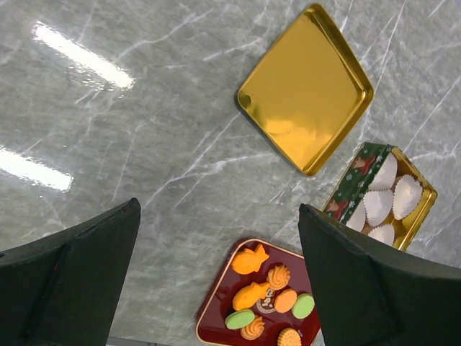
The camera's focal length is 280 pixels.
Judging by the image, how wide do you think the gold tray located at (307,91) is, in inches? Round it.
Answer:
Approximately 7 in.
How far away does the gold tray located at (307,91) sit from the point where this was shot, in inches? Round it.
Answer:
Approximately 16 in.
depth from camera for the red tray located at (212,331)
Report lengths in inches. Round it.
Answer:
Approximately 16 in.
